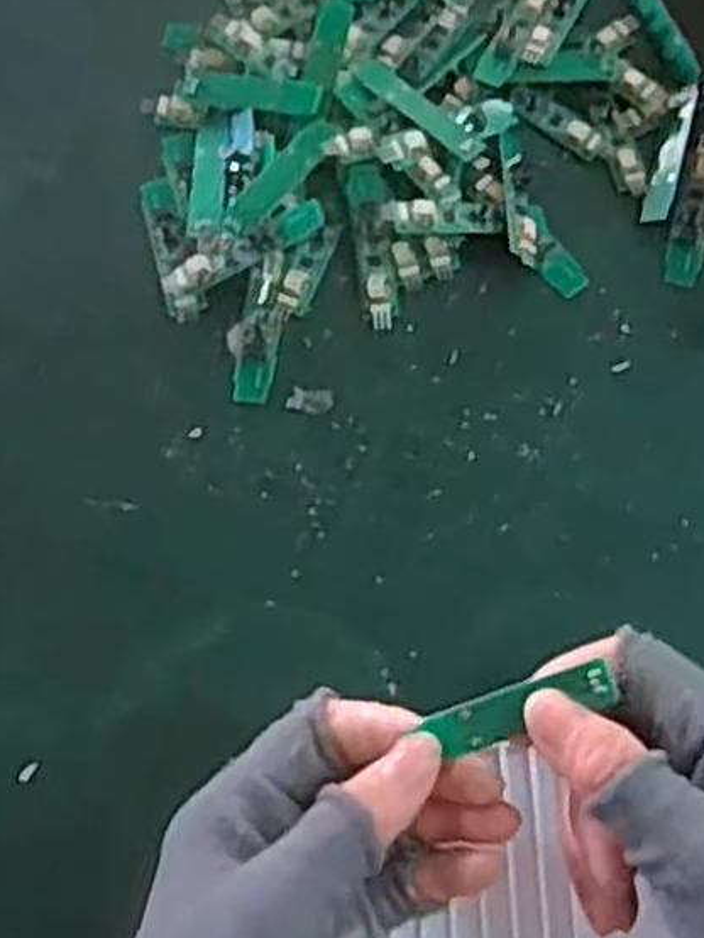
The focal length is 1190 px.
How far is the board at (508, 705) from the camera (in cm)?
34.6
